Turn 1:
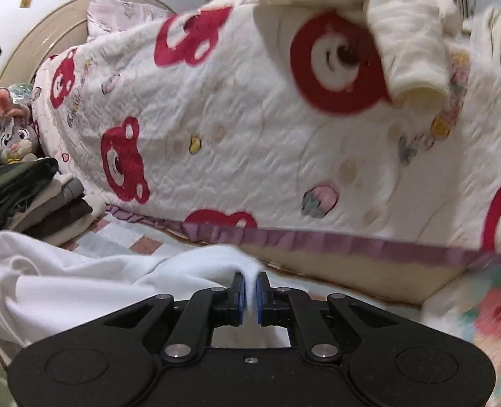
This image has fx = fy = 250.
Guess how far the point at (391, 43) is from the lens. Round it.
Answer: 24 cm
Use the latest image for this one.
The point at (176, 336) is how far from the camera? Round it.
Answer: 6 cm
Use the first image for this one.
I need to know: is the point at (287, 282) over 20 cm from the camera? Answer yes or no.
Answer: yes
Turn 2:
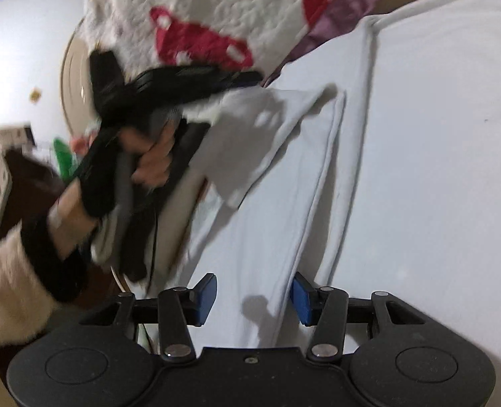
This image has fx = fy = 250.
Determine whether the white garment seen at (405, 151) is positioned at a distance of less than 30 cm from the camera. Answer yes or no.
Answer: yes
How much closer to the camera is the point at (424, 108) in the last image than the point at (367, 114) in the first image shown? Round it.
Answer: 23 cm
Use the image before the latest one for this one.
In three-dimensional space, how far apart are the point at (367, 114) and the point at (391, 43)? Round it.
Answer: 14 cm
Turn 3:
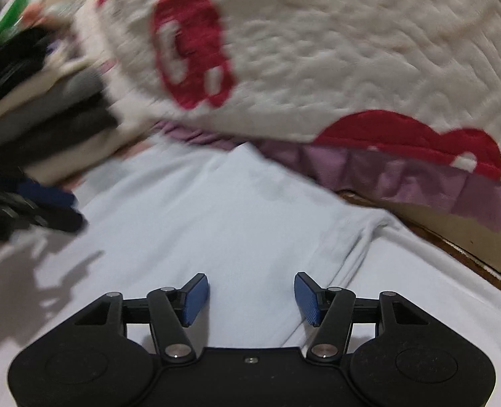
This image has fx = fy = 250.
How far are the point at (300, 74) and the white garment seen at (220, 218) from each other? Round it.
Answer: 17 cm
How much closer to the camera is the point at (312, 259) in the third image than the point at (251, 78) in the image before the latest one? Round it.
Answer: 5 cm
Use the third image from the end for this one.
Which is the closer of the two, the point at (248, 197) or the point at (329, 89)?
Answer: the point at (329, 89)
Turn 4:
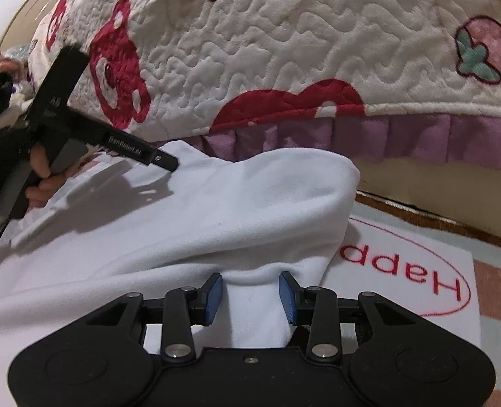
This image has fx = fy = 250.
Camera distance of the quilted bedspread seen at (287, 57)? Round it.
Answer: 22 cm
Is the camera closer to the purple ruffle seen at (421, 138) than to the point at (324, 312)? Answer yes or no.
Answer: no
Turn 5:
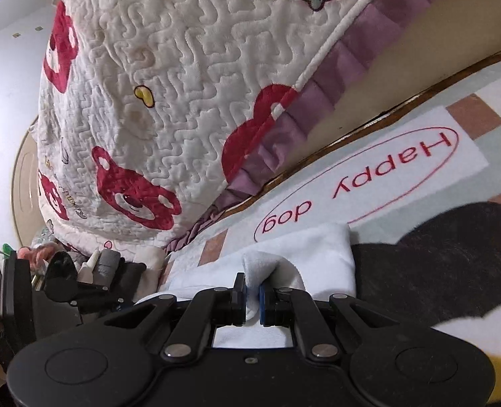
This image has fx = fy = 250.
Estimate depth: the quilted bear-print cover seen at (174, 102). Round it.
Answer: 33 cm
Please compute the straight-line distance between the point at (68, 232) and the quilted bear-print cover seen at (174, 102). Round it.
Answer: 78 cm
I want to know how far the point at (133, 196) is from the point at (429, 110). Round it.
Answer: 55 cm
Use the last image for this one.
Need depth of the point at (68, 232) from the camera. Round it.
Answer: 77 cm
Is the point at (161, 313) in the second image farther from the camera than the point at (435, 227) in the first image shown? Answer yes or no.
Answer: no
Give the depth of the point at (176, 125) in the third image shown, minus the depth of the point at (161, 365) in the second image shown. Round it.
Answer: 35 cm
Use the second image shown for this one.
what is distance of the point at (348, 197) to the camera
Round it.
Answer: 16 cm
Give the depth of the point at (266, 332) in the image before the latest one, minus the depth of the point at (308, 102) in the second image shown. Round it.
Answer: -9 cm
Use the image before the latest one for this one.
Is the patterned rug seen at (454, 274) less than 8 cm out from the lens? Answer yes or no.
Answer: no
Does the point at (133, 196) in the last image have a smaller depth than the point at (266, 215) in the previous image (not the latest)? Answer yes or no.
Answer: no
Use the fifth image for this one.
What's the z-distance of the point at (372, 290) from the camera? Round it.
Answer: 16 cm
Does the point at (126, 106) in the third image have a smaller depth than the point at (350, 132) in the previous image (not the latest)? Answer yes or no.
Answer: no
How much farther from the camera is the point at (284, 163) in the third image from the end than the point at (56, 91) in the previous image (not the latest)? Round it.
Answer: 14 cm
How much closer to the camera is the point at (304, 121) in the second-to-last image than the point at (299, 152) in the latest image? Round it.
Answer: 10 cm
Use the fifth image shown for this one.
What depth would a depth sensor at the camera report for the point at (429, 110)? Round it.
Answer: 20 cm
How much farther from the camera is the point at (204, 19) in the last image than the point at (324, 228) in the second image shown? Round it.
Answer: 7 cm
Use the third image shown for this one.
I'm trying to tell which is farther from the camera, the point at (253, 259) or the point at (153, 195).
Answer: the point at (153, 195)
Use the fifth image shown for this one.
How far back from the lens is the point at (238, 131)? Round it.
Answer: 34 cm
